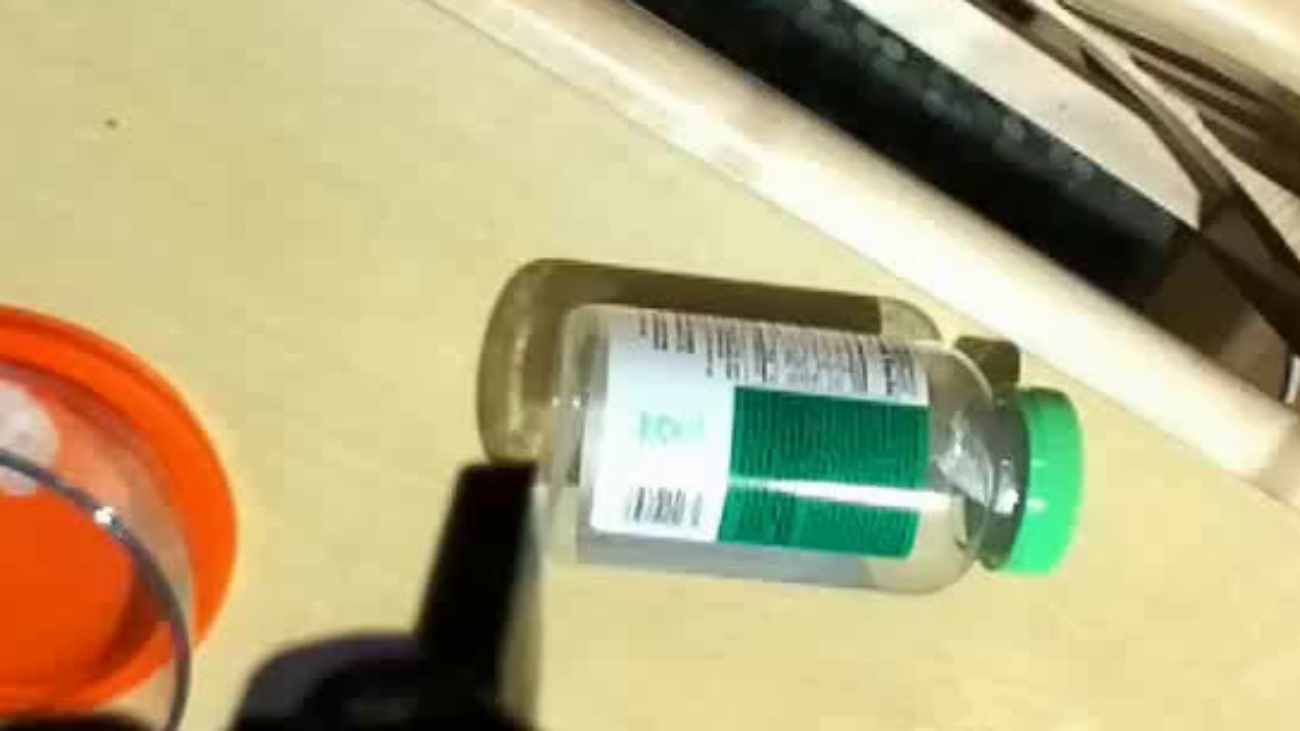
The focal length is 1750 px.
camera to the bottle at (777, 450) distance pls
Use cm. About 50.5 cm from the camera.
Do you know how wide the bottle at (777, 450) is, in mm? roughly 75 mm
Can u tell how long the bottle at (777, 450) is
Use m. 0.161 m, roughly.
